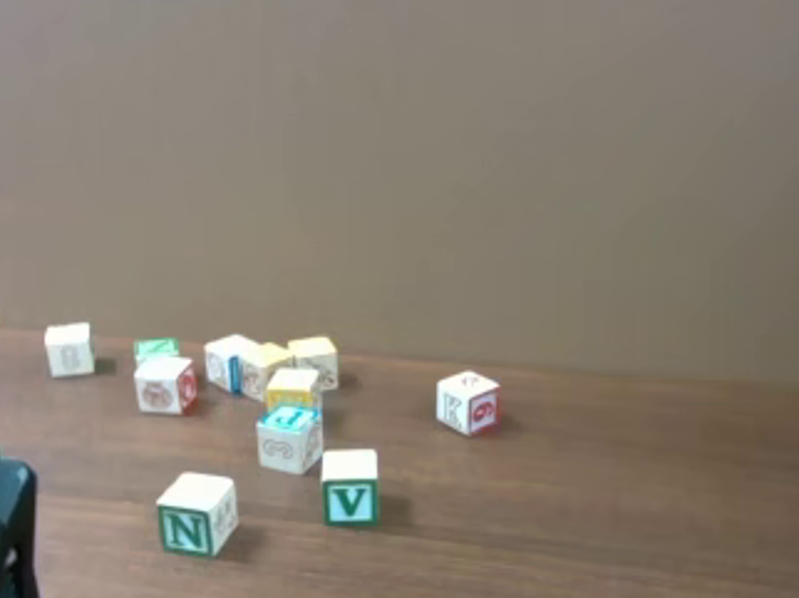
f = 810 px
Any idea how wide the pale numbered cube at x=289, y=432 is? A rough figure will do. 4 cm
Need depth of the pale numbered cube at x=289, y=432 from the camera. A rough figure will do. 48 cm
